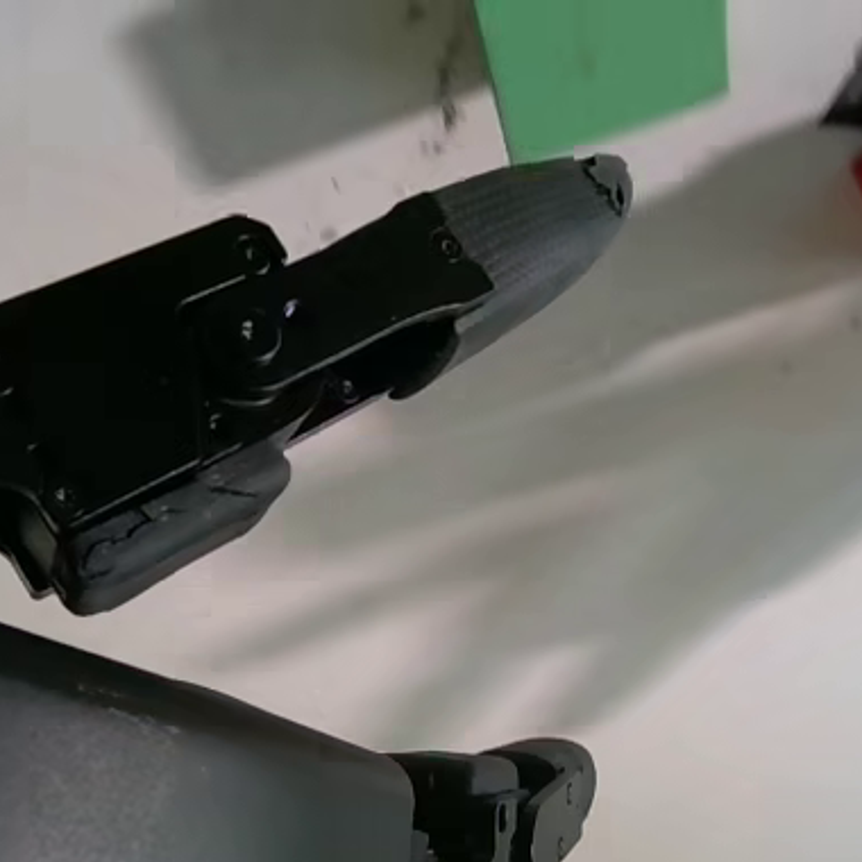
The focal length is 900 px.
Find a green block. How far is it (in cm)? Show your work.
Location: (584, 69)
Edges: (493, 81), (727, 81)
Apparent size = 727 − 493 = 234 px
Real size ≈ 5.3 cm
Depth = focal length × real size / apparent size = 900 × 5.3 / 234 = 20.4 cm
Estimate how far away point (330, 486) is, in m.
0.36
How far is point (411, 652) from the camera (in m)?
0.45
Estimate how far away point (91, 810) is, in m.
0.07
